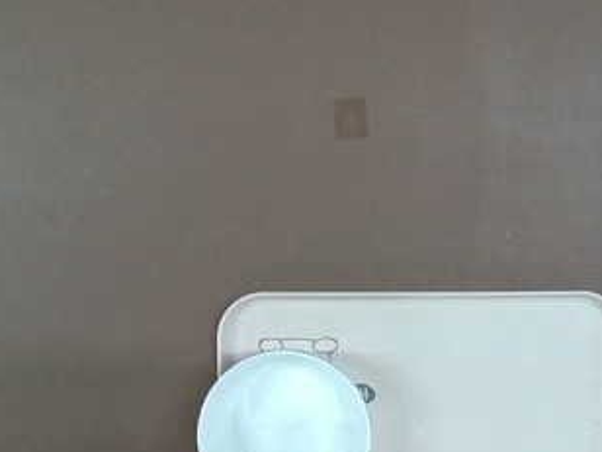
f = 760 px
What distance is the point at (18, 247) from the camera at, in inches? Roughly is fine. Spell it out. twenty-three inches
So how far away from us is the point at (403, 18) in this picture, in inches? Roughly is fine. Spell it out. twenty-two inches
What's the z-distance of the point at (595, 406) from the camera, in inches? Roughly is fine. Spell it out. twenty-two inches
